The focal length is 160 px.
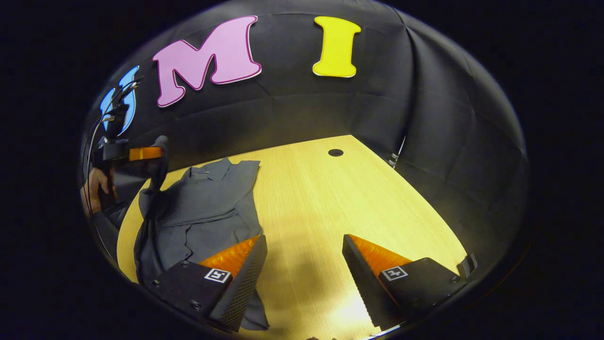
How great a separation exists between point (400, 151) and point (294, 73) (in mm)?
610

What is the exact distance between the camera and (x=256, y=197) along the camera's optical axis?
385 millimetres

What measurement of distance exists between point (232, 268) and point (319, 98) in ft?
1.802

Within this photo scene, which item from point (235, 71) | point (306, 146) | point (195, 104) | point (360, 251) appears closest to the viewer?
point (360, 251)

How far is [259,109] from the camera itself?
44.7cm

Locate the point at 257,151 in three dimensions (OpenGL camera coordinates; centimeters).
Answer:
(-18.9, 10.6, -60.4)

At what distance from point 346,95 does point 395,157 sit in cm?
43.7

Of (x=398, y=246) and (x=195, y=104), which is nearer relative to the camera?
(x=398, y=246)

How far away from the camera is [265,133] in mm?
544

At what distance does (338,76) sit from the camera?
399 millimetres

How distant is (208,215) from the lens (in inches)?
12.31

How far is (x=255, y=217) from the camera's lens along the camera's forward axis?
0.308 metres

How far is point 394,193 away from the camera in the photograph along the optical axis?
0.344 meters

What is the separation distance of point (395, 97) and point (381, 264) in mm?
693

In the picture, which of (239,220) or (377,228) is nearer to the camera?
(377,228)

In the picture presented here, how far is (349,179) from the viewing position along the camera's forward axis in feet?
1.344

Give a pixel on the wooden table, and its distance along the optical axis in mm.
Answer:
[339, 198], 354 mm

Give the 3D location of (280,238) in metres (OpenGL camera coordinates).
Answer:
(-0.044, -0.146, -0.275)
